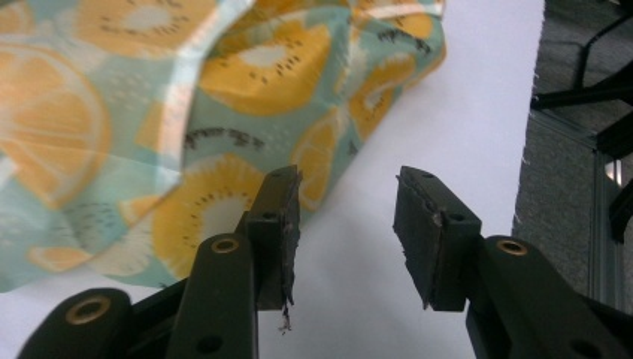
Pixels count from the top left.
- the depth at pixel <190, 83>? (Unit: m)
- ~0.103 metres
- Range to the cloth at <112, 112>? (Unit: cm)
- ~9.7 centimetres
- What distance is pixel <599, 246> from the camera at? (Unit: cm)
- ~90.8 centimetres
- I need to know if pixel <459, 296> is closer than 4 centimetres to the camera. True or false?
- false
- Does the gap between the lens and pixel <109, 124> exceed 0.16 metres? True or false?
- false
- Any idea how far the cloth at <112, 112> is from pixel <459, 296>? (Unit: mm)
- ~109 millimetres
